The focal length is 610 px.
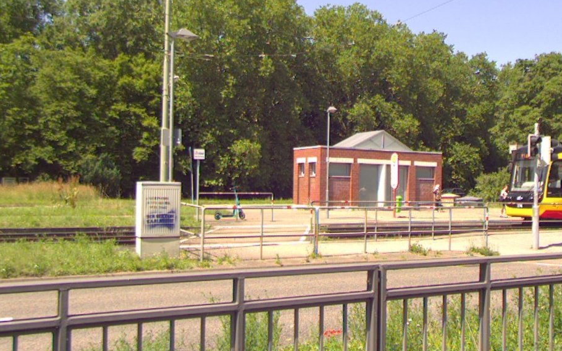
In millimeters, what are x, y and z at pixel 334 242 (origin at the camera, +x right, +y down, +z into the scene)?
(1284, 1533, 14486)

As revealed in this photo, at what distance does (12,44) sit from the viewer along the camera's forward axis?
58524mm

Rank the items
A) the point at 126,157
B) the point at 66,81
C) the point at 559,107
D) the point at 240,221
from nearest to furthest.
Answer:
1. the point at 240,221
2. the point at 66,81
3. the point at 126,157
4. the point at 559,107

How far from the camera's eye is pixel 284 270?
447 inches

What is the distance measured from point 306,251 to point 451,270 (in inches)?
122

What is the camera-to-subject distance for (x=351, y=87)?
7289 cm

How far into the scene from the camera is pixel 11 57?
57471 millimetres

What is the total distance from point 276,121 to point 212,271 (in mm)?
47981

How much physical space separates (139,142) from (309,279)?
1722 inches

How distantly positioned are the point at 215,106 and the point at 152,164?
7690 mm

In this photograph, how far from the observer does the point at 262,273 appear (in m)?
11.0

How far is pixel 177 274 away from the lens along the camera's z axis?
10.7m

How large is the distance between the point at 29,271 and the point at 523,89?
64413mm

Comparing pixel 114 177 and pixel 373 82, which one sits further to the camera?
pixel 373 82

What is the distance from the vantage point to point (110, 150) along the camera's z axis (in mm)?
54264

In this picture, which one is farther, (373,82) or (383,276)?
(373,82)

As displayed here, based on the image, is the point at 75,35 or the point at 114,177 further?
the point at 75,35

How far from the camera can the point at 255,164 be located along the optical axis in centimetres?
5707

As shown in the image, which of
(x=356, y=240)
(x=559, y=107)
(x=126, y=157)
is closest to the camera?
(x=356, y=240)

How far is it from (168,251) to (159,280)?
1.35 metres

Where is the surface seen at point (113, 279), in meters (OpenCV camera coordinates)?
(-2.69, 1.61, 9.99)

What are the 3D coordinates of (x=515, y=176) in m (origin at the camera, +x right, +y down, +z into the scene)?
(10.56, 0.05, 26.76)

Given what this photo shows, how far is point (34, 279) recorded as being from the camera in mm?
9844
